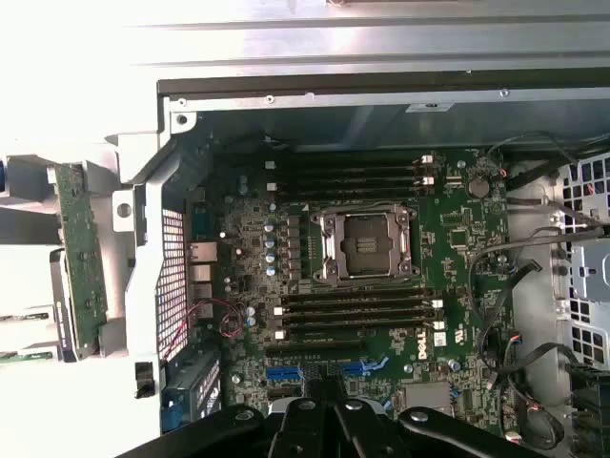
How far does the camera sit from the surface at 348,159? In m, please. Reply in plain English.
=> From the lens, the surface at 348,159 is about 0.362 m away.
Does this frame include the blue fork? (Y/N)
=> N.
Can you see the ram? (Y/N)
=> Y.
